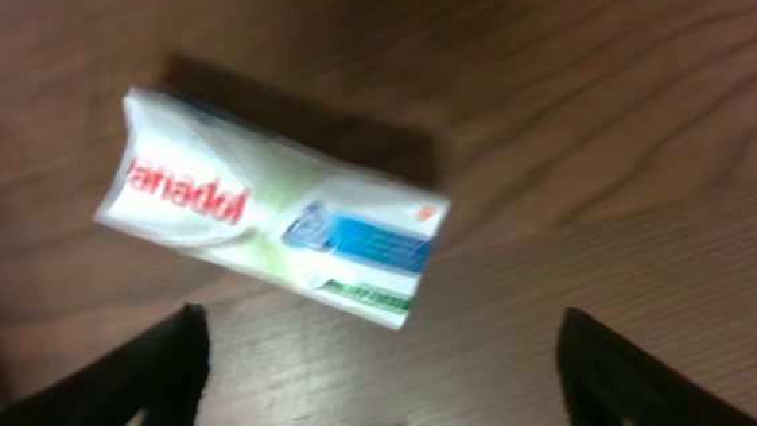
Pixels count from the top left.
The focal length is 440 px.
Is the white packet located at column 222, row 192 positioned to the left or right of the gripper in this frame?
left
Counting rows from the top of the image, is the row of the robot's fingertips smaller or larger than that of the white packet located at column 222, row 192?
larger
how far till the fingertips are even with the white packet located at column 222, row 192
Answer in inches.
2.4 inches
